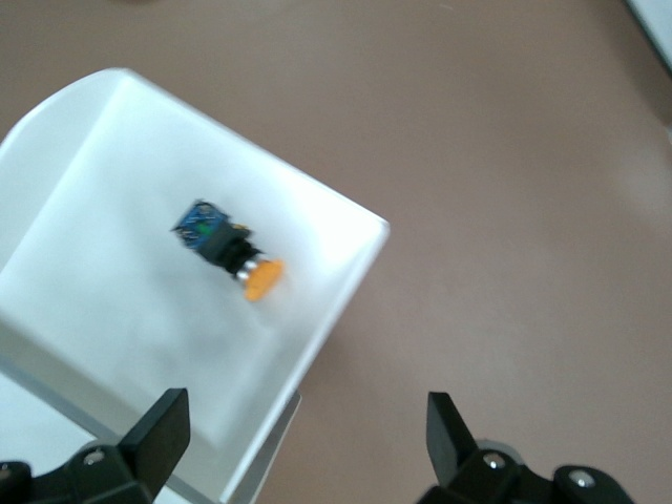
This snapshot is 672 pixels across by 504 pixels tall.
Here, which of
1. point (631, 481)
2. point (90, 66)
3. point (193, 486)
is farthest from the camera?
point (90, 66)

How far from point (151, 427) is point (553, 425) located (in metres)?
0.52

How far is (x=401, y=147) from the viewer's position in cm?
52.6

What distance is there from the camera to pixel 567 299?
19.75 inches

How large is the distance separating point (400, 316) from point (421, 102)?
0.28 metres

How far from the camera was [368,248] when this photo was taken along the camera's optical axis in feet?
1.02

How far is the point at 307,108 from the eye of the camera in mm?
539

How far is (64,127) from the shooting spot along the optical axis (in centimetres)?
30.7

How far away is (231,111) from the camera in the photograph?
1.793ft

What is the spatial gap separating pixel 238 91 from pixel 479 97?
31.8cm

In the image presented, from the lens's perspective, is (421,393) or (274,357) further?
(421,393)

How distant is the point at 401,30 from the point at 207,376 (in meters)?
0.48

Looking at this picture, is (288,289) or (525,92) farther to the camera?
(525,92)

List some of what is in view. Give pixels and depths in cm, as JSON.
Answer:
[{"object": "open drawer", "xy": [127, 347], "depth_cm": 32.5}, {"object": "button", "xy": [233, 255], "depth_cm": 29.4}]

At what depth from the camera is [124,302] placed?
1.074 feet

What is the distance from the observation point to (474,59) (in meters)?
0.53

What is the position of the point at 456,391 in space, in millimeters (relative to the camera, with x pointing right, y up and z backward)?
(147, -172, -506)

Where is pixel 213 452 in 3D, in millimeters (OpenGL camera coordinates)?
(-98, -155, -315)
